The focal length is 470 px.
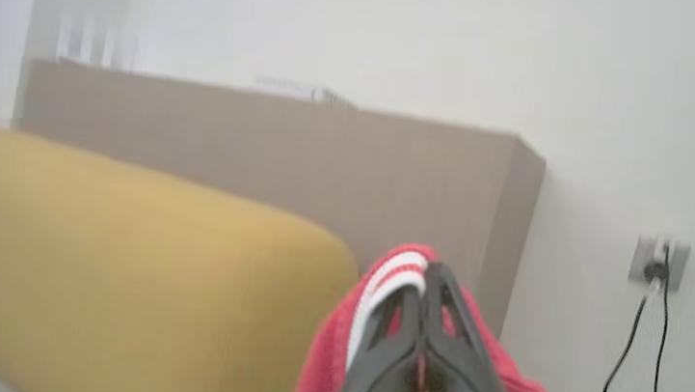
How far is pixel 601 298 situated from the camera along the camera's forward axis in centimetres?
94.6

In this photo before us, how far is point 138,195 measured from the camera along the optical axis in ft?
2.206

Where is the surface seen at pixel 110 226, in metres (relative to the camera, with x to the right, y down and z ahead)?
(-0.308, 0.042, 0.662)

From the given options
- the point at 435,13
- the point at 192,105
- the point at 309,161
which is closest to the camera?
the point at 309,161

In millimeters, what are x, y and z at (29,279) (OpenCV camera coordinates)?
(-455, 122, 729)

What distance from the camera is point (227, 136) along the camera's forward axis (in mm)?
979

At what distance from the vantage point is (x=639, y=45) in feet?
3.567

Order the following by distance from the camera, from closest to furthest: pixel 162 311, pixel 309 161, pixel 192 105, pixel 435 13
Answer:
pixel 162 311, pixel 309 161, pixel 192 105, pixel 435 13

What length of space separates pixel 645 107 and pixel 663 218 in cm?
28.3

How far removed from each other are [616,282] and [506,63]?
0.585 meters

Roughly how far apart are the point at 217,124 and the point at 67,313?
45.4 centimetres

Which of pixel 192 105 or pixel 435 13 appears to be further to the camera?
pixel 435 13

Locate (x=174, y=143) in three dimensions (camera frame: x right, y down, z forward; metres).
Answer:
(-0.355, -0.107, 1.055)

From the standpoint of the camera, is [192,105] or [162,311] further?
[192,105]

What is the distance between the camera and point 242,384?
53.2 centimetres

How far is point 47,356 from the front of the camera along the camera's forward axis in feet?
2.265

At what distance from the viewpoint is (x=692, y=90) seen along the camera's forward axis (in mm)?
1011

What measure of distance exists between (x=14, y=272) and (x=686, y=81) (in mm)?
1367

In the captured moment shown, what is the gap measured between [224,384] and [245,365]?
0.029 m

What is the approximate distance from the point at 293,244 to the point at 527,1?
1005 mm

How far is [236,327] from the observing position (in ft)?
1.721

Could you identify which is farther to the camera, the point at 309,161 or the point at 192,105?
the point at 192,105

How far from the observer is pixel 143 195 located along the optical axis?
670 millimetres
